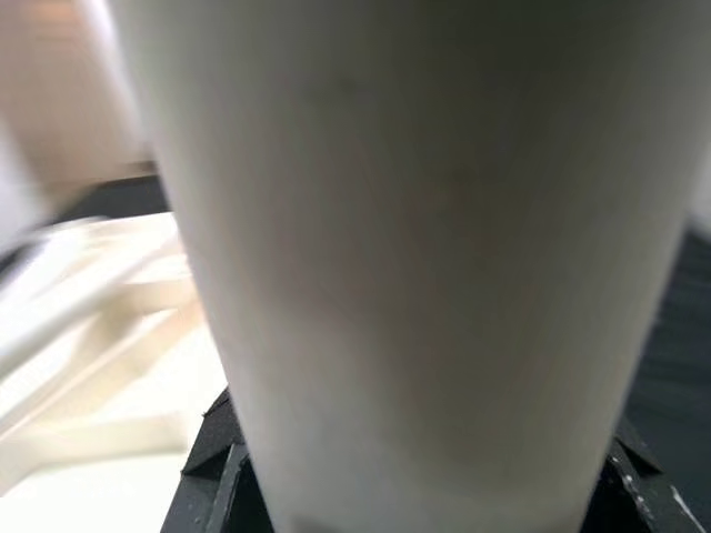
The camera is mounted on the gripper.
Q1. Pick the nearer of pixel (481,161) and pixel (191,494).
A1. pixel (481,161)

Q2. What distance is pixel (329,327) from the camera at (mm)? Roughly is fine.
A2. 50 mm

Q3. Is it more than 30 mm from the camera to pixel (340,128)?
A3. yes

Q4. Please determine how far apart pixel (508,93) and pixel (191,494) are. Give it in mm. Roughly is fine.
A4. 64 mm

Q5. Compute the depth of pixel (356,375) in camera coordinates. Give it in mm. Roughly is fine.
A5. 52 mm

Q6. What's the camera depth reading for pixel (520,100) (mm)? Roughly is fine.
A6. 41 mm

